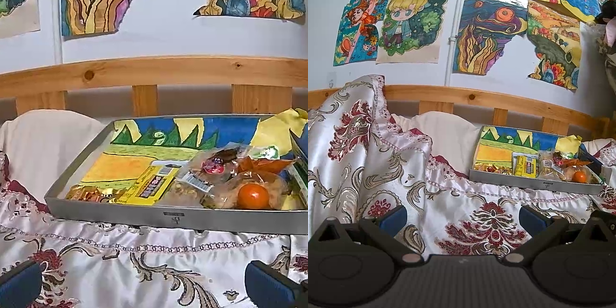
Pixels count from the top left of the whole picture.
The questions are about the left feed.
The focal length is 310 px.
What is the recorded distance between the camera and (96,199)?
1.343 feet

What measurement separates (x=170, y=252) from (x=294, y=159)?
0.17 metres

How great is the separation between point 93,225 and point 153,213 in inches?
3.07

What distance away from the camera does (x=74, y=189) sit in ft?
1.48

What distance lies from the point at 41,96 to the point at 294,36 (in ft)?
1.76

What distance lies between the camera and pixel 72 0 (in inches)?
24.15

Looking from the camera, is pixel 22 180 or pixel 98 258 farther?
pixel 22 180

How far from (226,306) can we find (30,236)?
247 mm

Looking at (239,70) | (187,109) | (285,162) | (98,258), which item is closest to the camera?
(98,258)

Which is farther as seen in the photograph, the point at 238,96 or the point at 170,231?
the point at 238,96

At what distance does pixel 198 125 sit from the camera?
1.793 feet

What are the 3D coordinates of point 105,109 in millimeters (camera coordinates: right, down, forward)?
(-95, -90, 622)

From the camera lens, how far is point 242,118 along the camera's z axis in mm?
522

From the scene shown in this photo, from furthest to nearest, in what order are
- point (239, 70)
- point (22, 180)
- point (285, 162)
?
point (239, 70), point (22, 180), point (285, 162)

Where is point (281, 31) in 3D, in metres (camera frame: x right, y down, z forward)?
(0.261, -0.257, 0.579)

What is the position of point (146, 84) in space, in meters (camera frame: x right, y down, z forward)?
(-0.014, -0.129, 0.583)

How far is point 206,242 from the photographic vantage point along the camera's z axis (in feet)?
1.06

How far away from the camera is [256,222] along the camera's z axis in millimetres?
314

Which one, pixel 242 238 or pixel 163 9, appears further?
pixel 163 9

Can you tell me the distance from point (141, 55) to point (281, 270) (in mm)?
506

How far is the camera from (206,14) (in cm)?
59.3

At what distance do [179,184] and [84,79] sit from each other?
342 mm

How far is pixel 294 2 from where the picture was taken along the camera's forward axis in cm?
55.6
